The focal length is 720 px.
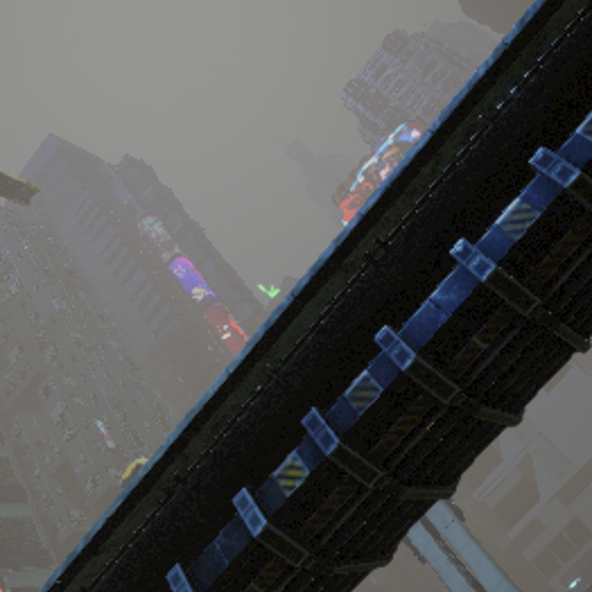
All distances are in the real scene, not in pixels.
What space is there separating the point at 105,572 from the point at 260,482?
2483 mm

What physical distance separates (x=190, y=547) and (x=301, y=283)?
3775 millimetres

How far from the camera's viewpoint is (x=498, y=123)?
823cm

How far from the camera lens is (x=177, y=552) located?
382 inches

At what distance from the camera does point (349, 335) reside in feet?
28.9

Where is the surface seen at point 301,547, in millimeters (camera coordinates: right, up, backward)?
(25, -2873, -9071)

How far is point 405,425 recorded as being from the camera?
8716 mm

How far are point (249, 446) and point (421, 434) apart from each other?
207 centimetres

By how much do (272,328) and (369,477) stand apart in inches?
80.1

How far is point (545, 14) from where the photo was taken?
26.3 ft

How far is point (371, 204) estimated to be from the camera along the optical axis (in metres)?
8.38

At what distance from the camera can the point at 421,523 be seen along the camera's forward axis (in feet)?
106

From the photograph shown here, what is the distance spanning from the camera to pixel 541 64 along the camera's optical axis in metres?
8.17

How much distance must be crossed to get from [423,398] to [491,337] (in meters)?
1.04

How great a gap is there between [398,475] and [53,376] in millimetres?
72048

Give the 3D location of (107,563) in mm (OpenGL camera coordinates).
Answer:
(-2532, -3434, -10032)

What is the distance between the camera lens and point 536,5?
7.77 meters

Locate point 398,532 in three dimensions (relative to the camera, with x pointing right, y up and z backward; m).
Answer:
(1.32, -3.04, -10.31)
